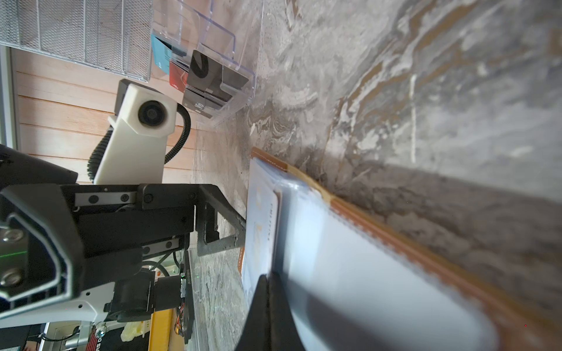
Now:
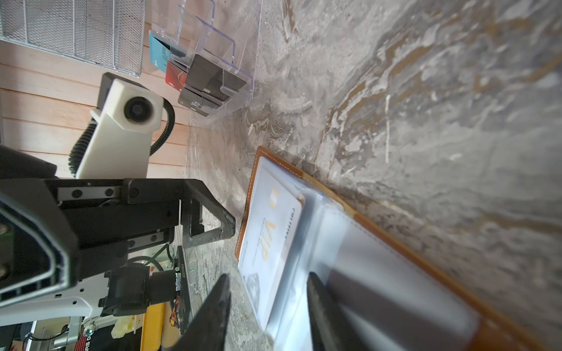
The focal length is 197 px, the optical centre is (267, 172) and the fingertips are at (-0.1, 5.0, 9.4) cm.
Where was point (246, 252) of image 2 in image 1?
[245, 265]
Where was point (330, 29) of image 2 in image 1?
[338, 8]
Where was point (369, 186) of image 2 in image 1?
[390, 192]
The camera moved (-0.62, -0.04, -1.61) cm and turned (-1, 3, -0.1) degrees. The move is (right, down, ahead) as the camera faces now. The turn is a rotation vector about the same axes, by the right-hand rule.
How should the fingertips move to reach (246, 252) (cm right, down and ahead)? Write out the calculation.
In image 1: (245, 265)
Lens distortion: small, but non-square pixels can throw off triangulation
Depth by eye ≈ 15.8 cm
Right of the camera ≈ -1.6 cm
Down from the camera ≈ 6.1 cm
Offset = (right, down, depth) − fingertips = (-1.6, 6.1, 15.8) − (-0.1, 5.0, 9.4) = (-1.5, 1.1, 6.4) cm
Between the fingers? no
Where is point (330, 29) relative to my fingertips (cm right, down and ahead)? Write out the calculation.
In image 1: (338, 8)
Lens distortion: small
Corrected for the turn = (338, 8) rotated by (1, -3, 0.1) degrees = (328, 5)
Parallax in y = 5 − 29 = -24 px
Pixels from centre = 5 − 172 = -167 px
Depth = (focal length × move down − pixels from centre × move ahead) ÷ parallax = (197 × (-0.04) − (-167) × (-1.61)) ÷ (-24) = (-7.88 − 268.87) ÷ (-24) = -276.75 ÷ (-24) = 11.5 cm
Right of the camera ≈ 3.7 cm
Down from the camera ≈ -7.8 cm
Offset = (right, down, depth) − fingertips = (3.7, -7.8, 11.5) − (-0.1, 5.0, 9.4) = (3.8, -12.8, 2.1) cm
Between the fingers? no
